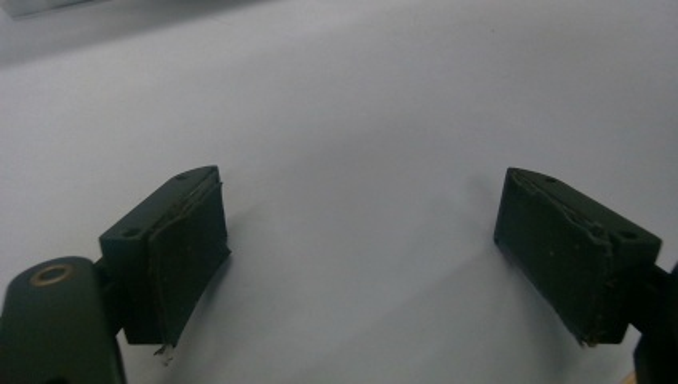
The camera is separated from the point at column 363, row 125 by 0.130 m.
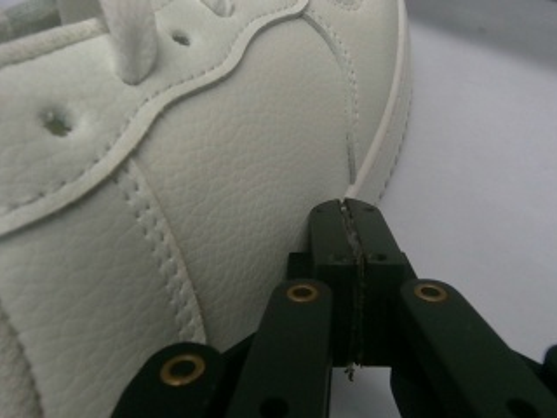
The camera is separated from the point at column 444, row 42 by 0.167 m.
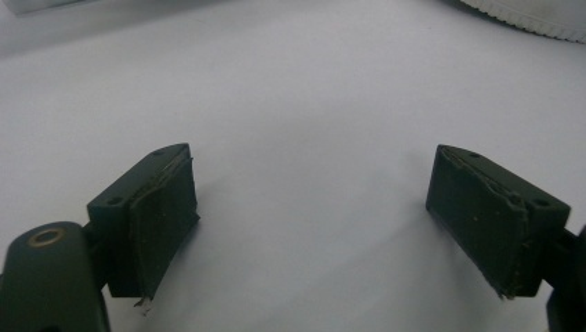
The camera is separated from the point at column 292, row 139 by 0.121 m.
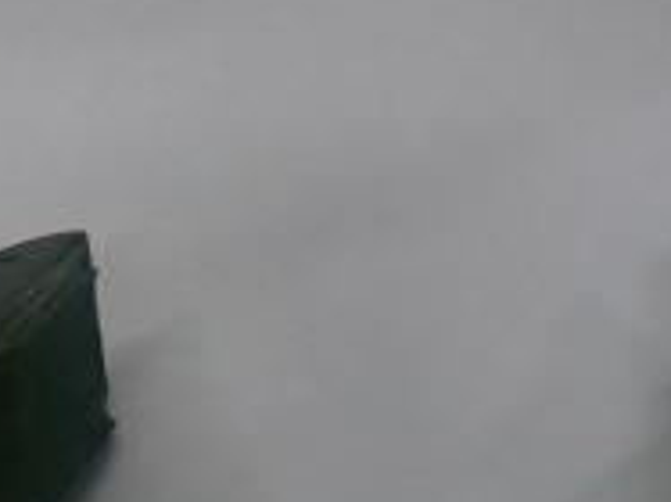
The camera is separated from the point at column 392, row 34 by 0.148 m.
